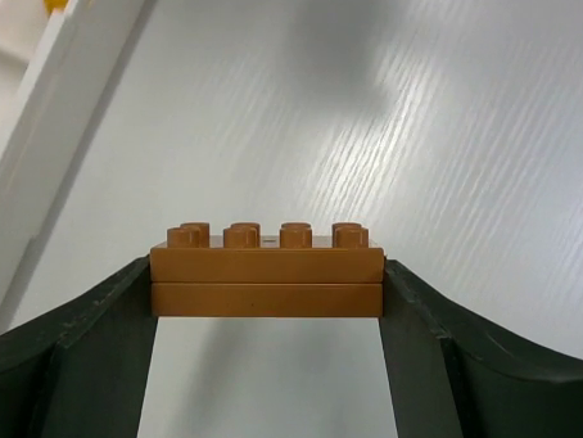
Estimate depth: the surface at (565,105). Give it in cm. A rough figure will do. 25 centimetres
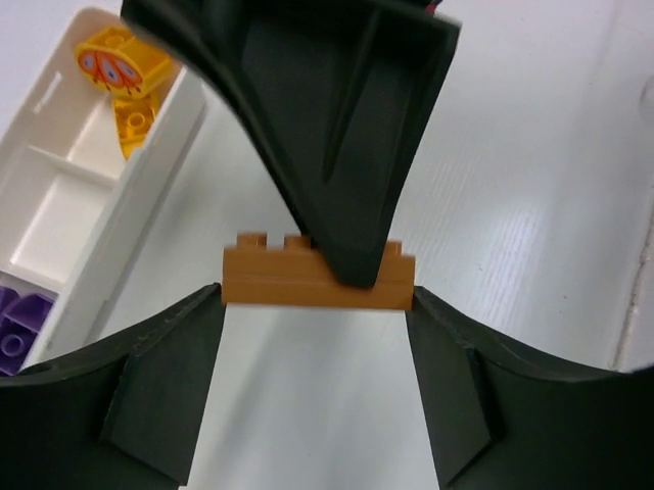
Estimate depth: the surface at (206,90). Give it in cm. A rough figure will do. 34 centimetres
